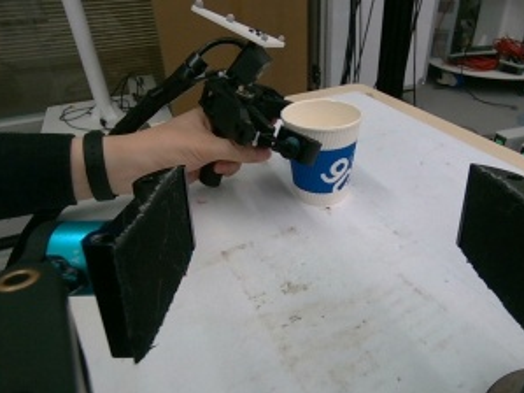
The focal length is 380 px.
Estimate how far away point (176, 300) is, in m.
0.301
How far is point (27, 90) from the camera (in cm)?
215.8
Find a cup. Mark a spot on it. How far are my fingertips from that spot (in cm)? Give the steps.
Where the fingertips would meet: at (326, 232), depth ≈ 11.2 cm
Cup: at (325, 118), depth ≈ 40.9 cm
Ahead = object depth − fingertip depth = 40.9 − 11.2 = 29.7 cm
Right of the fingertips ≈ 2.2 cm
Down from the fingertips ≈ -10.5 cm
Total distance = √(ahead² + right² + down²) = √(29.7² + 2.2² + (-10.5)²) = 31.6 cm
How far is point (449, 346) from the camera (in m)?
0.262
